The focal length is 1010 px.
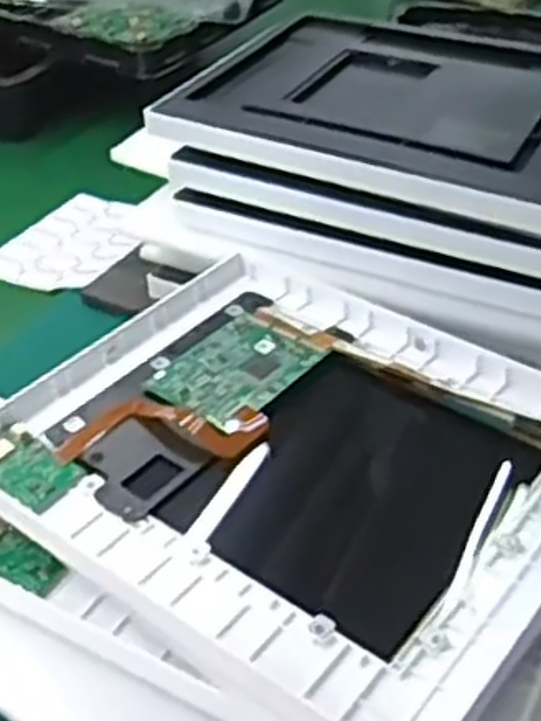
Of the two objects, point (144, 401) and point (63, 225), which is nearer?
point (144, 401)

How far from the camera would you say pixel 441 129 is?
0.699 meters

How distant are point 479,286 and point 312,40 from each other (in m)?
0.314

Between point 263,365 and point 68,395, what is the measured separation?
11.6cm

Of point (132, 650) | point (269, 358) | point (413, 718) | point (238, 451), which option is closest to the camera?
point (413, 718)

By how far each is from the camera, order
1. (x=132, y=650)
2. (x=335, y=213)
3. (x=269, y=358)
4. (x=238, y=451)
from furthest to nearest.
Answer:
(x=335, y=213) → (x=269, y=358) → (x=238, y=451) → (x=132, y=650)

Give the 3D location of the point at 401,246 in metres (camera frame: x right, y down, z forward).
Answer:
(0.089, -0.077, 0.678)

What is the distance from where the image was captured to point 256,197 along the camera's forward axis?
0.712 meters

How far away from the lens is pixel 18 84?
3.297ft

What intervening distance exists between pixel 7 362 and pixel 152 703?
33.8 centimetres

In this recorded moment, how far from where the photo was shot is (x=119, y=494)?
537 mm

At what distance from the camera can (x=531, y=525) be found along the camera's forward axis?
51.2cm

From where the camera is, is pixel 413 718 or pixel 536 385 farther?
pixel 536 385

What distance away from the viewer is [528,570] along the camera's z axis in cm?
49.0

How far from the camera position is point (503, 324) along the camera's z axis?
662 mm

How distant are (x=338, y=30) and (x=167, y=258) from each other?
275 mm

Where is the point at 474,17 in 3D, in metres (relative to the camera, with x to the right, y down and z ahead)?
(0.279, -0.469, 1.338)

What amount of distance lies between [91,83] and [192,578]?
2.214ft

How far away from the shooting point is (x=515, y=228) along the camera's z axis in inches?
24.89

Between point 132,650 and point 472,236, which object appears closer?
point 132,650

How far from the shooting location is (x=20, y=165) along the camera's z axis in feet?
3.284

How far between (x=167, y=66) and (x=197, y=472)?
0.605 m

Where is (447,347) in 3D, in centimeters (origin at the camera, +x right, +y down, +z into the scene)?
(10.9, -0.9, 62.0)
